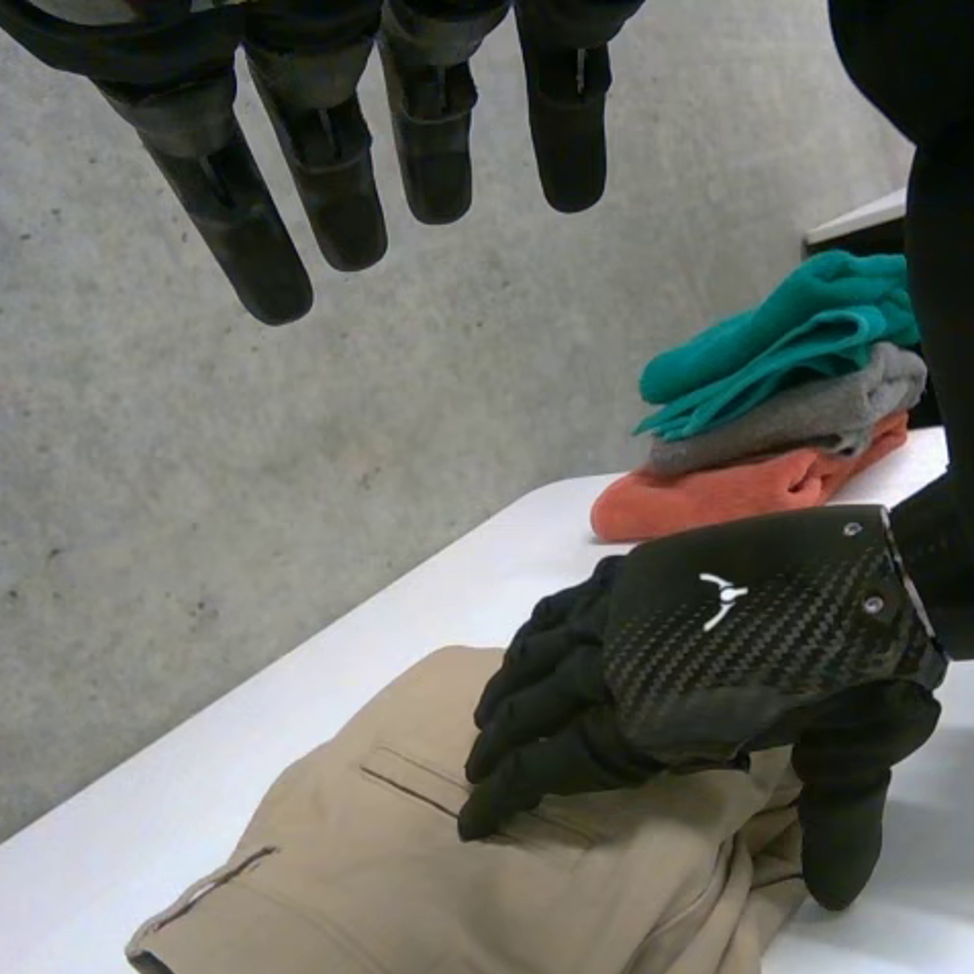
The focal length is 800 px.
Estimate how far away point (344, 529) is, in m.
0.789
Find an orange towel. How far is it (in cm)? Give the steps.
Pixel: (644, 505)
Opposite edges: (590, 518), (891, 451)
Size in the image = √((891 - 590)² + (518 - 451)²) = 308 px
True size ≈ 25.6 cm
Distance from the camera = focal length · true size / size in the image = 800 · 25.6 / 308 = 66.5 cm
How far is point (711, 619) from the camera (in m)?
0.239
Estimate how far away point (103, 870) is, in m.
0.465
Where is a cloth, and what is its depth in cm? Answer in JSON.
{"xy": [666, 879], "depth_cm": 24.6}
